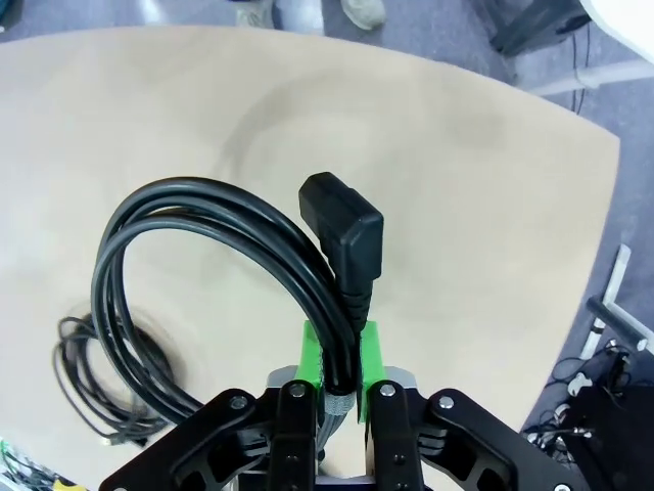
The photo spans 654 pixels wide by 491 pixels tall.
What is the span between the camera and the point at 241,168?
260mm

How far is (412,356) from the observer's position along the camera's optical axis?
0.296 m

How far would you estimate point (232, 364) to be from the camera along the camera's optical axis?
307 mm

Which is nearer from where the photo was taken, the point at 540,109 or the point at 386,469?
the point at 386,469

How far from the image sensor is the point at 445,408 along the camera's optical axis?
3.66 inches

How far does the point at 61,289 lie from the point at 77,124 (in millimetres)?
161

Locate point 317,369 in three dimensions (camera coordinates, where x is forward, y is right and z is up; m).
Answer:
(0.117, -0.004, -0.038)

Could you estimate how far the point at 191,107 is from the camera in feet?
0.814

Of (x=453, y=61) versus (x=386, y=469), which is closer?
(x=386, y=469)

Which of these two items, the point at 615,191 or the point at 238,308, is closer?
the point at 238,308

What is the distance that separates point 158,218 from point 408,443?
112 mm

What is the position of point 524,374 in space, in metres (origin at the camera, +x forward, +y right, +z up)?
(0.298, 0.182, -0.112)

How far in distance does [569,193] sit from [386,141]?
15.6 cm

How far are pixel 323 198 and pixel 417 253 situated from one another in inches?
6.50

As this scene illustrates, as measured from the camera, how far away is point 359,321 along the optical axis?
0.134 m

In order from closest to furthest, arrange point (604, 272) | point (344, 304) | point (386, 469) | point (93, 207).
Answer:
1. point (386, 469)
2. point (344, 304)
3. point (93, 207)
4. point (604, 272)

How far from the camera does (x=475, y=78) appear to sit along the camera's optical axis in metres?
0.233

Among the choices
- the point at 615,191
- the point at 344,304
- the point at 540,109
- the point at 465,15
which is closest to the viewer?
the point at 344,304

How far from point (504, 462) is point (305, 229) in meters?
0.215

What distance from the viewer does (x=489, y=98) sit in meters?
0.236

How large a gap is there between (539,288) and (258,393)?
0.858 feet

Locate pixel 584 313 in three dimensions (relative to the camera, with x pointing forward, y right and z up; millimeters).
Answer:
(1203, 1006, -236)

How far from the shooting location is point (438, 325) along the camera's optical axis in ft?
0.942
